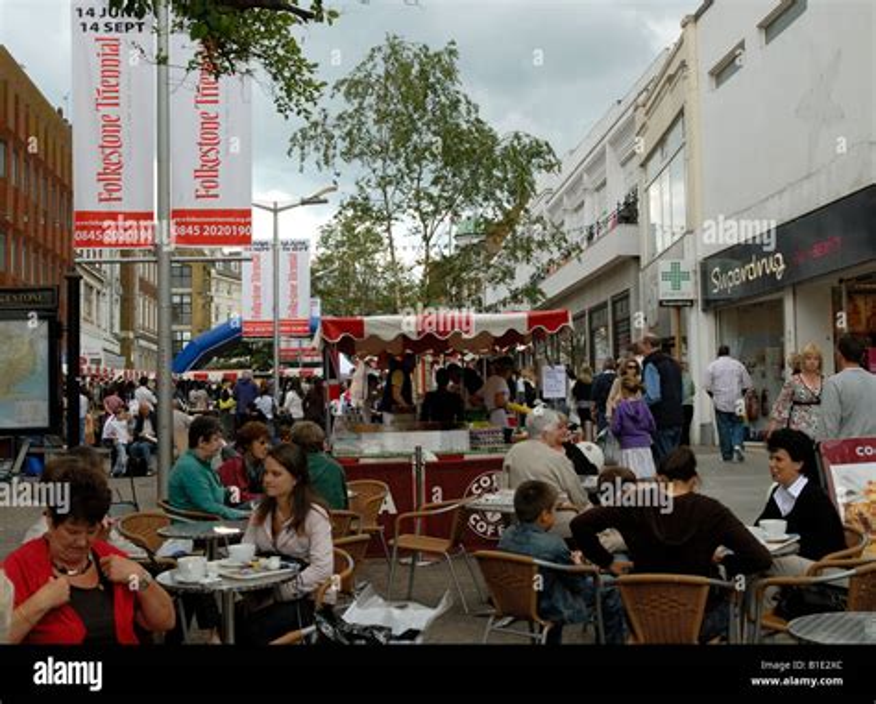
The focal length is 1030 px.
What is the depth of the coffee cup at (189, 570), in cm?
505.7
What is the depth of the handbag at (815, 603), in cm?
539.1
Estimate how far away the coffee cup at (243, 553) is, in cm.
528.5
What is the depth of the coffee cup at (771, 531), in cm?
566.4
